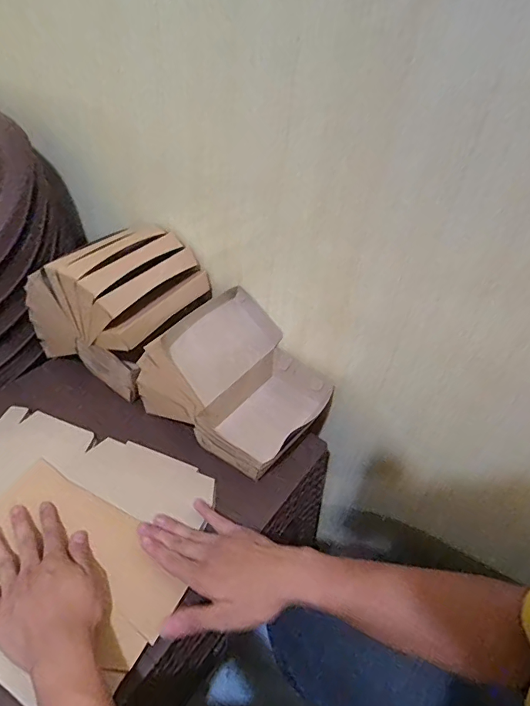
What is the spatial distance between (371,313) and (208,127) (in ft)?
1.058

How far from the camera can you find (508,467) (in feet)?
1.905

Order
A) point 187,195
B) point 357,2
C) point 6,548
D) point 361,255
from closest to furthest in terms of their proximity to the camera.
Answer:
point 357,2 < point 6,548 < point 361,255 < point 187,195

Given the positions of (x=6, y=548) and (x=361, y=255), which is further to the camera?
(x=361, y=255)

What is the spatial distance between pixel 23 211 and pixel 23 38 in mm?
277

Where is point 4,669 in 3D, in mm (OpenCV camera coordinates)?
(-240, 292, 413)

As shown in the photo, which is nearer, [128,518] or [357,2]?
[357,2]

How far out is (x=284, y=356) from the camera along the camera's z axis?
2.269ft

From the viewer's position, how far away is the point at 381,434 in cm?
67.7

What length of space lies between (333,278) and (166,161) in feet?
0.958

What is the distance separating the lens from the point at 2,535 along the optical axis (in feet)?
1.648

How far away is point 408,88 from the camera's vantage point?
0.447m

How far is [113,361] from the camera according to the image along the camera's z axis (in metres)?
0.636

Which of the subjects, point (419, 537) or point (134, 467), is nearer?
point (134, 467)

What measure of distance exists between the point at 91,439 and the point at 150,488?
0.117 metres

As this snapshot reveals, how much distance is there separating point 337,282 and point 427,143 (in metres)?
0.202

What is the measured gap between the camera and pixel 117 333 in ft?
1.922

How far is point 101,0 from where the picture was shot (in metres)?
0.578

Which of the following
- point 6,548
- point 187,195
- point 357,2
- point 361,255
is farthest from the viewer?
point 187,195

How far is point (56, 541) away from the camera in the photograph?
490 millimetres

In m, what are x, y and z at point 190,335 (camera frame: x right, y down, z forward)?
(-0.101, -0.024, 0.603)

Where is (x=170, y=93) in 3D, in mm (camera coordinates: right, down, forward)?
(-122, -336, 581)

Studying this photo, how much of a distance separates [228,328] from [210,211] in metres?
0.172
